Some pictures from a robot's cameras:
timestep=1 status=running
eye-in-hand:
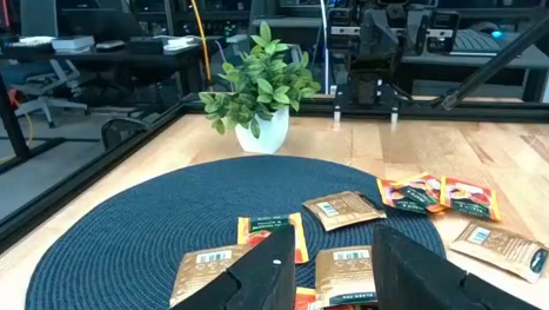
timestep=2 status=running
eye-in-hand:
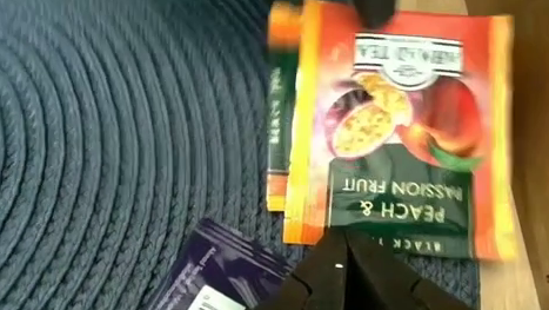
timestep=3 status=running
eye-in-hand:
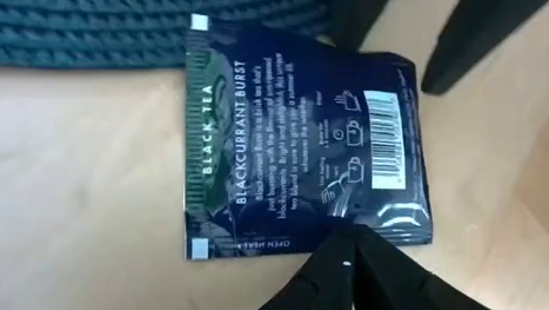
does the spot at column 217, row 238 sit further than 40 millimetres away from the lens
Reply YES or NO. YES.
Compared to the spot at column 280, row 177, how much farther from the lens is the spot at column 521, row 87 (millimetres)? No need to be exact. 24
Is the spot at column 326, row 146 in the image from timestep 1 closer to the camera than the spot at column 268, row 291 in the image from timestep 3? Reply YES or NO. NO.
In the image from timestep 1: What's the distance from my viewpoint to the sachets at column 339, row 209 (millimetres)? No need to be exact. 423
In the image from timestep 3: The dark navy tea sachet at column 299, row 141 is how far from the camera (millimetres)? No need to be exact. 98
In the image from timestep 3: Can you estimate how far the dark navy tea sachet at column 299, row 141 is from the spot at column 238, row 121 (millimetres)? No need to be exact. 16
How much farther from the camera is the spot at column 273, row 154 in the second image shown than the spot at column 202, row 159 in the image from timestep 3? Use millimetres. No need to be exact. 23
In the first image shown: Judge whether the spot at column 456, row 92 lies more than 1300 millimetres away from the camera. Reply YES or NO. NO.
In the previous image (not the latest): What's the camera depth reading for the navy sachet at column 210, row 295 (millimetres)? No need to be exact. 92
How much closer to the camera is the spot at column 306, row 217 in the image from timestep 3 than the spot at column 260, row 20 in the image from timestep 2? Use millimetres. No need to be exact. 35
